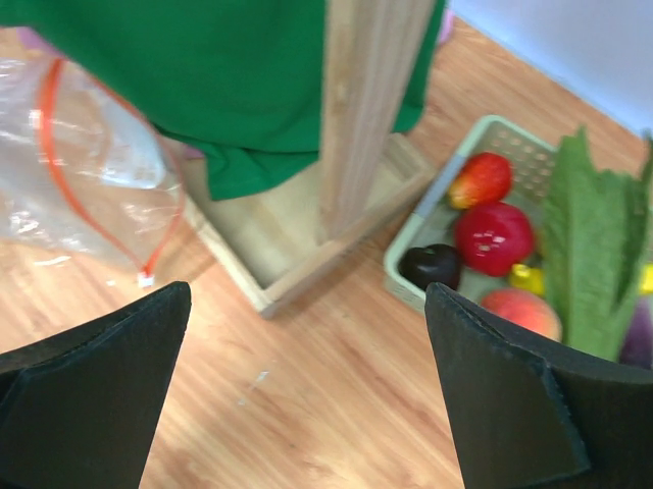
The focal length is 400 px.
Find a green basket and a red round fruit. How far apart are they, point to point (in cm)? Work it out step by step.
Green basket: pixel (495, 134), depth ~ 42.1 cm
Red round fruit: pixel (495, 238), depth ~ 38.2 cm
Difference in the image plane ~ 11.3 cm
Depth difference = 42.1 - 38.2 = 3.9 cm
Straight-line distance = sqrt(difference in the image plane**2 + depth difference**2) = sqrt(11.3**2 + 3.9**2) = 12.0 cm
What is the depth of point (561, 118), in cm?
51.3
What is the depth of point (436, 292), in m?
0.139
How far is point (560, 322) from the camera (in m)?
0.376
